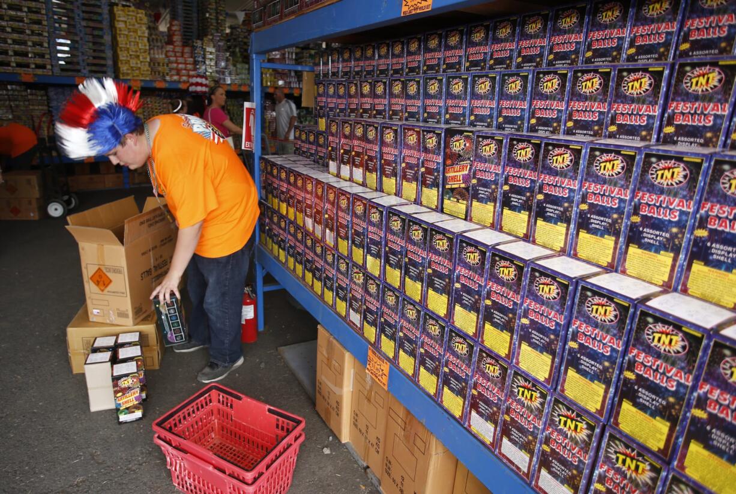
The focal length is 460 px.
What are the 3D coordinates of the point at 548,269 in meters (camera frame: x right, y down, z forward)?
(0.44, 0.05, 1.13)

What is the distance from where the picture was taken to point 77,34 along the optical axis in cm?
642

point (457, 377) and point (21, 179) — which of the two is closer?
point (457, 377)

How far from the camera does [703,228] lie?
3.11ft

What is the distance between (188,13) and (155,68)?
237cm

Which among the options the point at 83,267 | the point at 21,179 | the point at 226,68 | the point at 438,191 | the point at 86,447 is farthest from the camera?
the point at 226,68

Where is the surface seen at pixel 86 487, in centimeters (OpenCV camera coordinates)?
(-124, 106, 204)

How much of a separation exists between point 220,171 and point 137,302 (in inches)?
43.6

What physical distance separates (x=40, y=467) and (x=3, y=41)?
247 inches

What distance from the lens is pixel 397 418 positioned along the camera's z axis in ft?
6.14

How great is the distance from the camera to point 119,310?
9.32 ft

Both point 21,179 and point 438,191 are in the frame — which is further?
point 21,179

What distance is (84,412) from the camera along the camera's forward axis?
8.32 feet

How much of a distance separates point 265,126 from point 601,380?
754 centimetres

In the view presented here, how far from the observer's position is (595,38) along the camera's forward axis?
1.26 metres

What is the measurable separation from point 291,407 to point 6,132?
5.52m

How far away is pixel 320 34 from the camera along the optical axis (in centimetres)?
209

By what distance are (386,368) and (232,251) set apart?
1.26 metres

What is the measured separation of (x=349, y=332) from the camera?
2066mm

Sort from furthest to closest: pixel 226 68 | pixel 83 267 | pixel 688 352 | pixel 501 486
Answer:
pixel 226 68 → pixel 83 267 → pixel 501 486 → pixel 688 352

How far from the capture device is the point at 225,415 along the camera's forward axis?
2334 millimetres

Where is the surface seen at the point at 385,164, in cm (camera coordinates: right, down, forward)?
(7, -34, 192)

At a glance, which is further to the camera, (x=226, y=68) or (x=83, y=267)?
(x=226, y=68)
